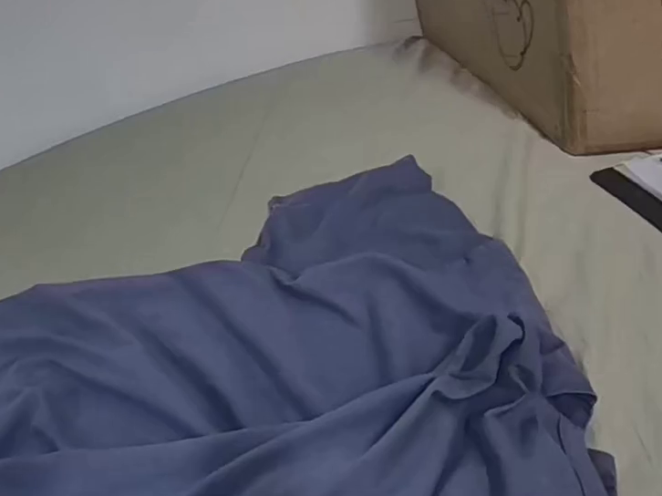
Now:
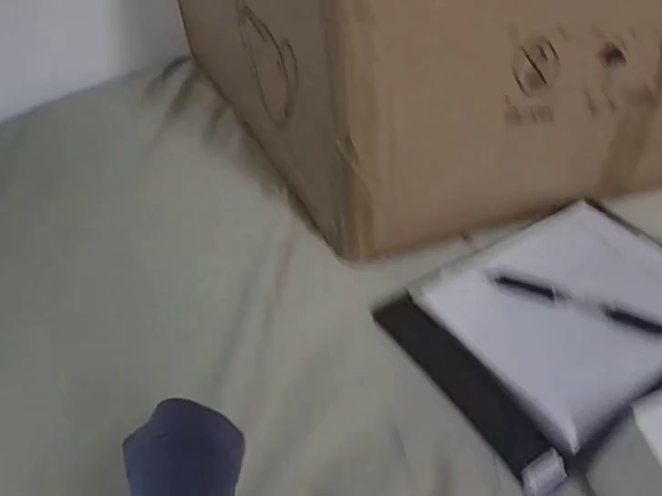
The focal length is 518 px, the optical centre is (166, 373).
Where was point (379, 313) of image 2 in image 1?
[594, 176]
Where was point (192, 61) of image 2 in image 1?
[426, 39]
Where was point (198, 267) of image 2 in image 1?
[467, 147]
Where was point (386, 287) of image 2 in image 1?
[596, 166]
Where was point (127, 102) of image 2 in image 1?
[381, 58]
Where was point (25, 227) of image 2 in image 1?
[319, 126]
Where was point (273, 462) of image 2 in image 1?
[542, 235]
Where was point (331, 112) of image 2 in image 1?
[559, 43]
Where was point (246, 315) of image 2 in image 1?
[508, 171]
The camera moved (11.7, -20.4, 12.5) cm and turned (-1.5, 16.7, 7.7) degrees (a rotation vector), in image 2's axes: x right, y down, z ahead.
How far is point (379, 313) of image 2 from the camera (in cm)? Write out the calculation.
In image 1: (594, 176)
Lens distortion: too large to triangulate
Depth ≈ 32.7 cm
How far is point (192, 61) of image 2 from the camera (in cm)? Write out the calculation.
In image 1: (426, 39)
Lens distortion: too large to triangulate
Depth ≈ 71.8 cm
